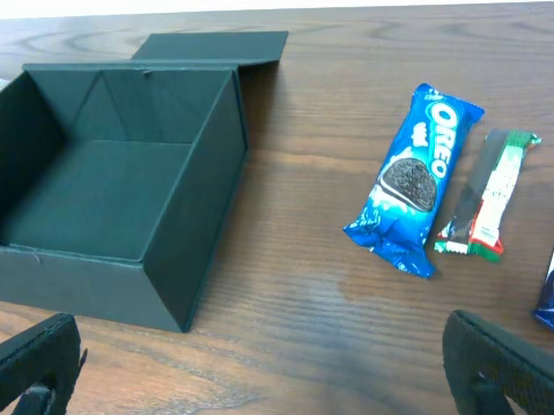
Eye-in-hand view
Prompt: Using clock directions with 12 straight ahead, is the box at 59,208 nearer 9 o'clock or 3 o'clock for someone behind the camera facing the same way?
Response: 9 o'clock

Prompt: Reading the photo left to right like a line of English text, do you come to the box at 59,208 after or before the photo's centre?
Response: before

